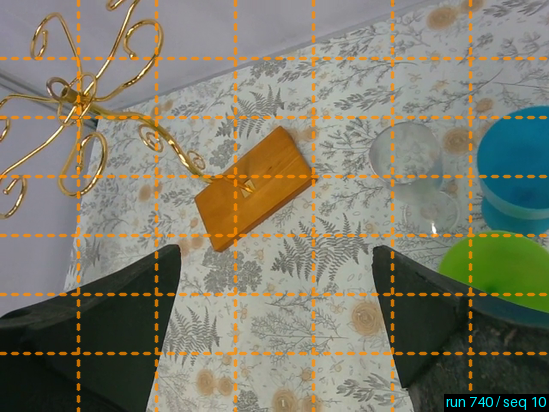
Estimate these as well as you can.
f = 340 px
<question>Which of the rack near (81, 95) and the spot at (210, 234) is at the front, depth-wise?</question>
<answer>the rack near (81, 95)</answer>
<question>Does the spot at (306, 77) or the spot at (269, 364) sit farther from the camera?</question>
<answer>the spot at (306, 77)</answer>
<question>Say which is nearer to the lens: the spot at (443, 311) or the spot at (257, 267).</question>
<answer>the spot at (443, 311)</answer>
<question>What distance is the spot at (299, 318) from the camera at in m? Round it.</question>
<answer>roughly 0.49 metres</answer>
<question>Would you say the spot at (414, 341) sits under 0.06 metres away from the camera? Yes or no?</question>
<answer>no</answer>
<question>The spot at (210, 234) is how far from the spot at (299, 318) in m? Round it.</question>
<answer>roughly 0.21 metres</answer>
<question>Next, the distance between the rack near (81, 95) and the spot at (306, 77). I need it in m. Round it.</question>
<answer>roughly 0.39 metres</answer>
